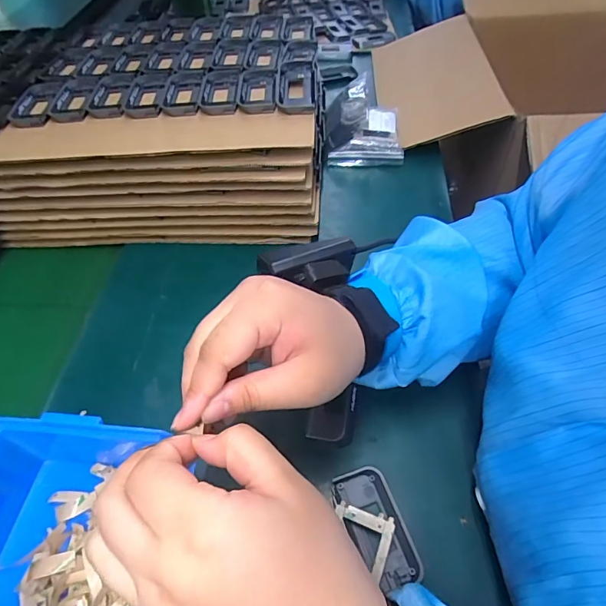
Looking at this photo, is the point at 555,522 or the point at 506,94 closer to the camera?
the point at 555,522

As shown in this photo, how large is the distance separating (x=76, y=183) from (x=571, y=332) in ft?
1.408

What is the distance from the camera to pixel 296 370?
0.238m

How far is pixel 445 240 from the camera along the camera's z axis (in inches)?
12.90

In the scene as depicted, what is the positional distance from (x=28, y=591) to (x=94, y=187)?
32.6cm

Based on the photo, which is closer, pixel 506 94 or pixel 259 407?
pixel 259 407

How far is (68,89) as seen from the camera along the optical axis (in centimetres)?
46.4

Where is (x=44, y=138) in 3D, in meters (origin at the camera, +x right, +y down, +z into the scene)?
(-0.249, -0.158, 0.416)

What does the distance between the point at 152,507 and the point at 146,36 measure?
57.4 centimetres

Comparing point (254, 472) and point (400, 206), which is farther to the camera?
point (400, 206)

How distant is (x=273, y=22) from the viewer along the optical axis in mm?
531

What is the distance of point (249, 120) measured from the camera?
41.5cm

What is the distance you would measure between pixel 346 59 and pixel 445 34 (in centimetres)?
16.0

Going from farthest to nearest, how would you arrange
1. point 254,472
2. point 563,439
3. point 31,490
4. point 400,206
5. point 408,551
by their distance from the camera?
1. point 400,206
2. point 31,490
3. point 408,551
4. point 563,439
5. point 254,472

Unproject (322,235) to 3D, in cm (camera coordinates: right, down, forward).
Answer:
(2.2, -7.3, 46.5)

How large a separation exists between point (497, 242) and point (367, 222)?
6.50 inches

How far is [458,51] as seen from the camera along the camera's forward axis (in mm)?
704

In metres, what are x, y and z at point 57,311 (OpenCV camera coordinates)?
(-0.242, 0.008, 0.428)

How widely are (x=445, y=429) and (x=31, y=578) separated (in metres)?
0.287

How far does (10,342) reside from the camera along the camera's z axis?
1.369ft

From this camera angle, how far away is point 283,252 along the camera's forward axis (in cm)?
30.9

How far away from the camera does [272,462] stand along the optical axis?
20.4 cm

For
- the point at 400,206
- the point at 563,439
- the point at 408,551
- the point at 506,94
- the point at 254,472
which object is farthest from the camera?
the point at 506,94
